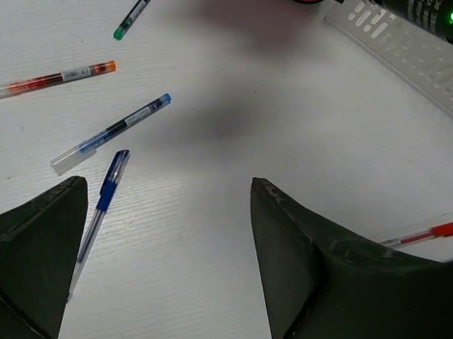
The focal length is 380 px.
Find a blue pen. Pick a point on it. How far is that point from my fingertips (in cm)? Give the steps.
Where the fingertips would meet: pixel (167, 185), depth: about 14.9 cm
Blue pen: pixel (82, 151), depth: about 37.7 cm
Ahead = object depth - fingertip depth = 37.7 - 14.9 = 22.8 cm
Right of the fingertips: about -9.2 cm
Down from the fingertips: about -0.8 cm
Total distance = sqrt(ahead^2 + right^2 + down^2) = sqrt(22.8^2 + (-9.2)^2 + (-0.8)^2) = 24.6 cm
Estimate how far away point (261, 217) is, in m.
0.126
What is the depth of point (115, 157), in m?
0.379
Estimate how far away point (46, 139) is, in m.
0.378
